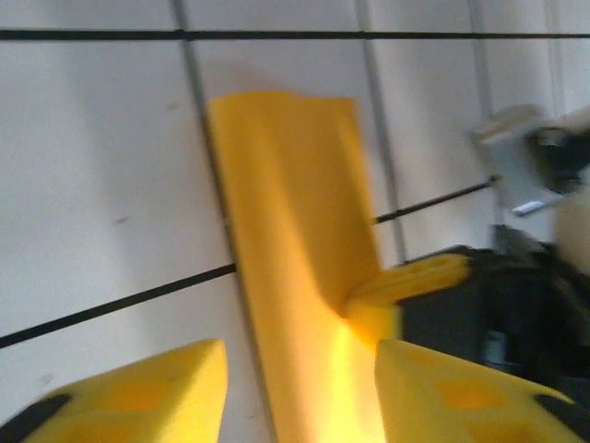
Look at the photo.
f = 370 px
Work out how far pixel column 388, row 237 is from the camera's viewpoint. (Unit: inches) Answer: roughly 8.2 in
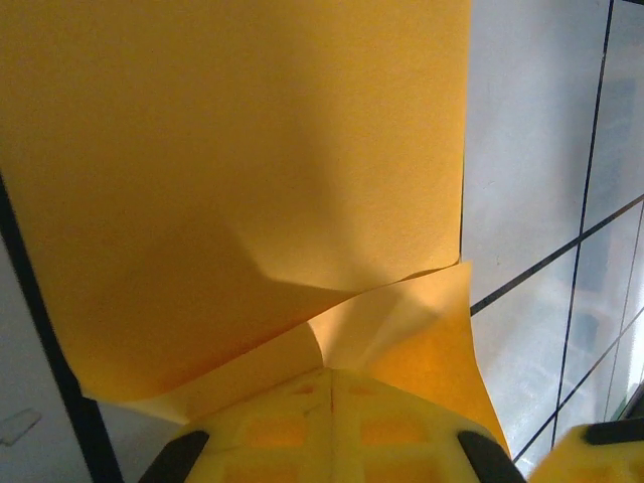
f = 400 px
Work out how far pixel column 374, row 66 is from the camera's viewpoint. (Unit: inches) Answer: roughly 3.3 in
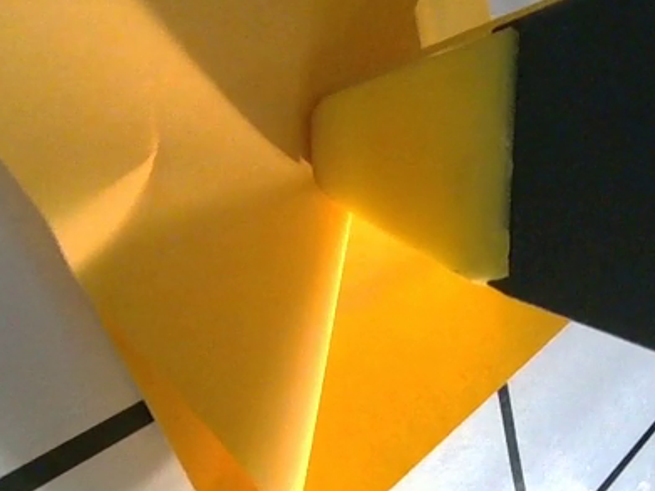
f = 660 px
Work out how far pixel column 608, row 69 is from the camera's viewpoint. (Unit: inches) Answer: roughly 3.1 in
